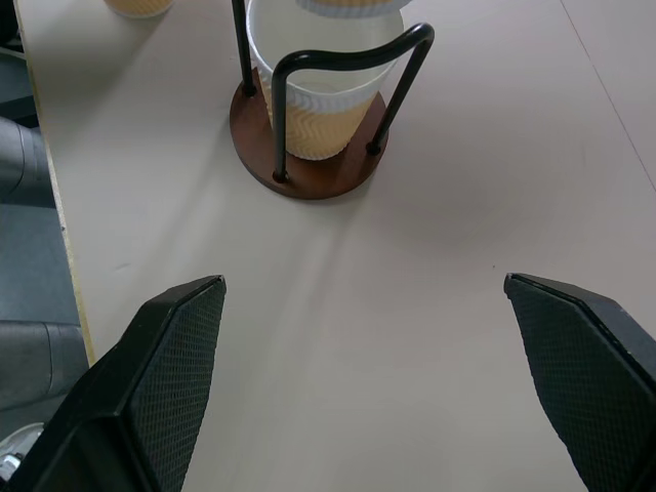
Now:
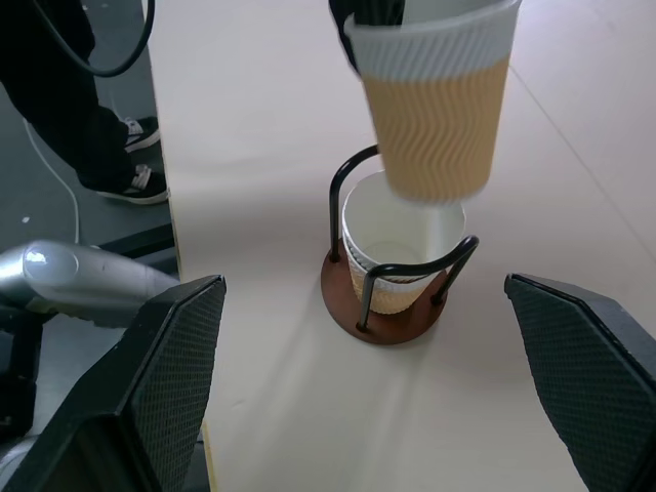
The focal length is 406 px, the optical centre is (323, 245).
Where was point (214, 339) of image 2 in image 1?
on the gripper
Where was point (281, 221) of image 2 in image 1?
[180, 42]
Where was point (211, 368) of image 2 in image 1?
on the gripper
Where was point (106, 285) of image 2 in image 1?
out of view
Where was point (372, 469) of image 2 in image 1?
[287, 339]
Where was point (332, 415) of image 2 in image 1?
[241, 280]
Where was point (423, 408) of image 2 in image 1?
[350, 272]
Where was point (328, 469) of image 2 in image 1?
[235, 340]
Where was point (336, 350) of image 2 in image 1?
[249, 205]
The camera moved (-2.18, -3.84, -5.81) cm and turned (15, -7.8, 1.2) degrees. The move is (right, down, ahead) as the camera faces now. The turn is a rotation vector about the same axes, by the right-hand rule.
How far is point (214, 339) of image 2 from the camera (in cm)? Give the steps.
In image 1: it moves with the camera, so can't triangulate
Estimated depth ≈ 9.5 cm
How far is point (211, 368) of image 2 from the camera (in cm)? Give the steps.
In image 1: it moves with the camera, so can't triangulate
Estimated depth ≈ 9.3 cm
